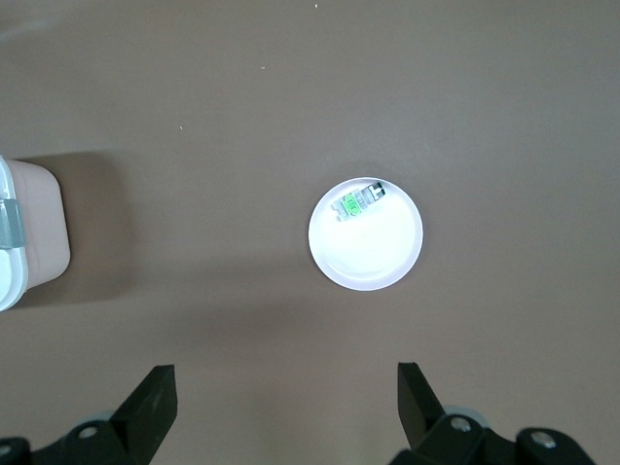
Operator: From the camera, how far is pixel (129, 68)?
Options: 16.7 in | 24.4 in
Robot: 24.4 in
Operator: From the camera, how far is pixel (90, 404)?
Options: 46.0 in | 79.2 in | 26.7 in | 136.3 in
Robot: 26.7 in
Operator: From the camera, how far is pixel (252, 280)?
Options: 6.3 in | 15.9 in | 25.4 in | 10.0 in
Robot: 25.4 in
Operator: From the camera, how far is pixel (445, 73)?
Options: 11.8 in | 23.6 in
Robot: 23.6 in
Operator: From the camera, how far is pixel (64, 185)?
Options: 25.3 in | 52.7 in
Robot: 25.3 in
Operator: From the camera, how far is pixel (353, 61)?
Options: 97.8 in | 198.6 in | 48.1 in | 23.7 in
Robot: 23.7 in
